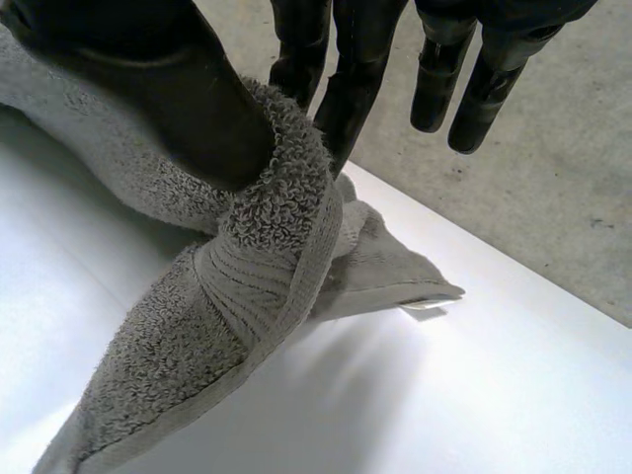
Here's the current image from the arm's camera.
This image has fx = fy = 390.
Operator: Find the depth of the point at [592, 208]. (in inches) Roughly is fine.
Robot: roughly 21 in
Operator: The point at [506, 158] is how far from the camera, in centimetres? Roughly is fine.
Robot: roughly 59 cm
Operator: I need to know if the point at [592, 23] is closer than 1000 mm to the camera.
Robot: yep
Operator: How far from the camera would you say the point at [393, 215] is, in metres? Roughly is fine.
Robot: roughly 0.57 m
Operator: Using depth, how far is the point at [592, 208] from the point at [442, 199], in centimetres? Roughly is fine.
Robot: roughly 21 cm
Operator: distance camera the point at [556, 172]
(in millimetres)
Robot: roughly 558 mm
